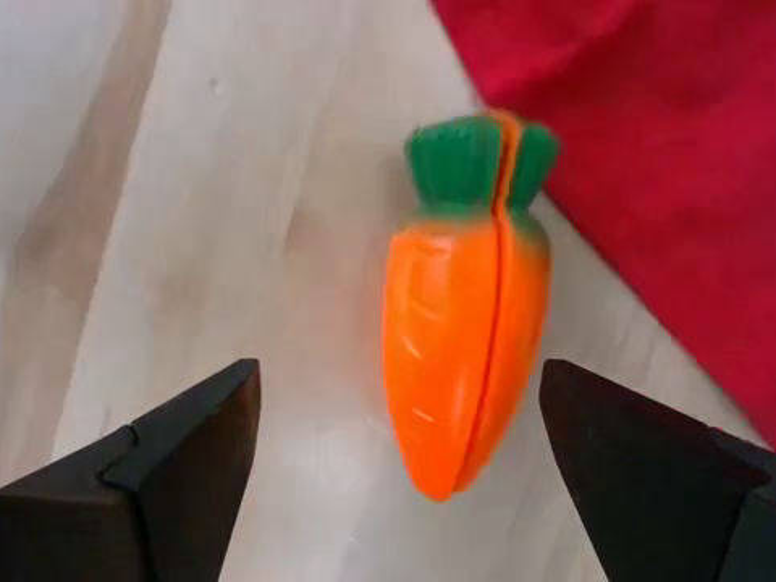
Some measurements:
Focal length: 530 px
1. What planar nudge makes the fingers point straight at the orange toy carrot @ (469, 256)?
right 1.2 cm and up 2.5 cm
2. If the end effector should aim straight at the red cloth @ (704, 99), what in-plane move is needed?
right 8.1 cm and up 5.7 cm
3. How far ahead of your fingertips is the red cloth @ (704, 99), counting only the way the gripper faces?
5.3 cm
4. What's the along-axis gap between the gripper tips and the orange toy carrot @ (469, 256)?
1.0 cm
